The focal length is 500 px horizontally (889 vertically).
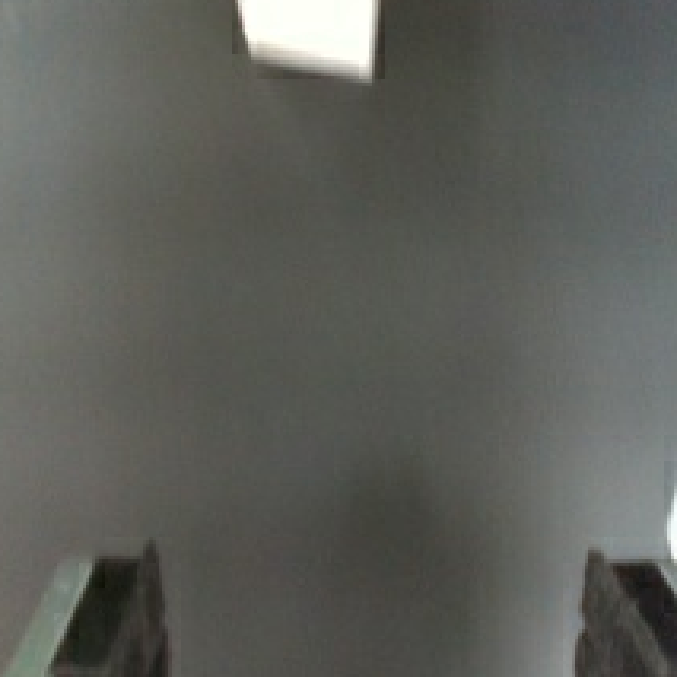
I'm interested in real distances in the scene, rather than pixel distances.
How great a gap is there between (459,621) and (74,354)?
101mm

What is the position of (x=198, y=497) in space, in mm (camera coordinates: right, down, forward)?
(-34, 22, 122)

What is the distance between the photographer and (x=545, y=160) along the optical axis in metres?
0.13

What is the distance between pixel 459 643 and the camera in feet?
0.40

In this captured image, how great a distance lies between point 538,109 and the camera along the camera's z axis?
0.13m

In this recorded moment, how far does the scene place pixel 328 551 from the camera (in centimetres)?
12.2

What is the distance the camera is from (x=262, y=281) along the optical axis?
0.13m

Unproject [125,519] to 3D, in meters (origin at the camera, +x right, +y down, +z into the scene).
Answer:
(-0.051, 0.024, 0.121)

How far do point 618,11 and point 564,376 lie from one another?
0.06 m

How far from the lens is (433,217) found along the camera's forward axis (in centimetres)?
13.2

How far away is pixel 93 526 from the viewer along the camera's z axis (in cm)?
12.1

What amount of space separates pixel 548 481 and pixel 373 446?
0.145 feet

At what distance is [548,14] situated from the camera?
0.14m

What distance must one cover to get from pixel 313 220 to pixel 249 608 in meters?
0.06

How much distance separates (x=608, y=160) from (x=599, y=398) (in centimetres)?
3.6

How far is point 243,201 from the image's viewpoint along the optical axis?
0.13 meters

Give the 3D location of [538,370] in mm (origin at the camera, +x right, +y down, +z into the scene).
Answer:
(51, 5, 129)

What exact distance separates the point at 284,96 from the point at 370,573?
0.07 meters
